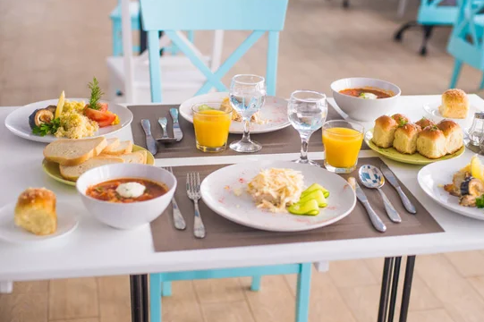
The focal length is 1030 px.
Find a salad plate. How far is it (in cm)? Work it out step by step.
Location: (254, 216)
Edge pixels: (202, 193), (354, 202)
Size in the image = sqrt((354 - 202)^2 + (202 - 193)^2) = 152 px
Physical size: about 24.3 cm
Distance from the camera = focal length * physical size / size in the image = 1030 * 24.3 / 152 = 164.7 cm
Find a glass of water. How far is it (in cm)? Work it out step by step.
Location: (247, 106)
Edge pixels: (245, 152), (248, 74)
Size in the image = sqrt((248 - 245)^2 + (152 - 74)^2) = 78 px
Physical size: about 14.1 cm
Distance from the camera = focal length * physical size / size in the image = 1030 * 14.1 / 78 = 186.2 cm
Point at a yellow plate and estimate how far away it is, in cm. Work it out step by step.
Location: (58, 177)
Edge pixels: (45, 172), (152, 155)
Size in the image = sqrt((152 - 45)^2 + (172 - 155)^2) = 108 px
Physical size: about 18.0 cm
Distance from the camera = focal length * physical size / size in the image = 1030 * 18.0 / 108 = 171.7 cm
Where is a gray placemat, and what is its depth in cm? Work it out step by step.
Location: (250, 235)
Edge pixels: (151, 224), (433, 219)
Size in the image = sqrt((433 - 151)^2 + (224 - 219)^2) = 282 px
Physical size: about 43.1 cm
Distance from the camera = focal length * physical size / size in the image = 1030 * 43.1 / 282 = 157.4 cm
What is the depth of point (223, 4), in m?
2.330
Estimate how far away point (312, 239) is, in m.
1.560
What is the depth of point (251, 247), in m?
1.534
